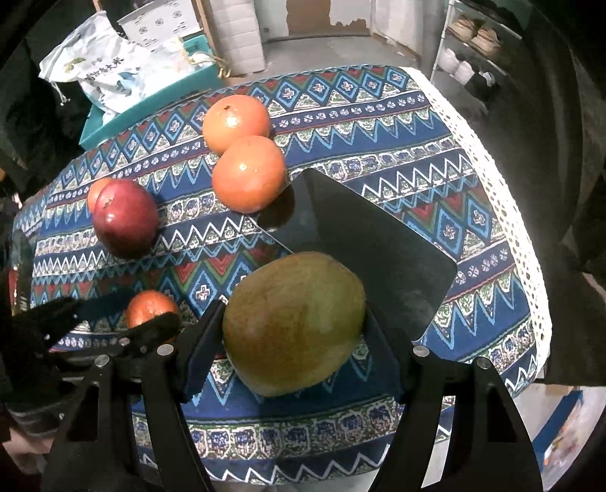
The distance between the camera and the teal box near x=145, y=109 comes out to 34.3cm.
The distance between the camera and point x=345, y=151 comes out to 21.4cm.
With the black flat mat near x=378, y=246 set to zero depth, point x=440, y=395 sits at -12.1cm.
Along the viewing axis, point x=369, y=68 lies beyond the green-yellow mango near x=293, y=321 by 15.0cm.
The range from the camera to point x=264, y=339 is 8.7cm.
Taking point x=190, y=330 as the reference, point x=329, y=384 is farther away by 5.2cm.
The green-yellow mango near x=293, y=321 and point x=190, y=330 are 4.3cm apart.
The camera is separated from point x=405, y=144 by 20.5cm.
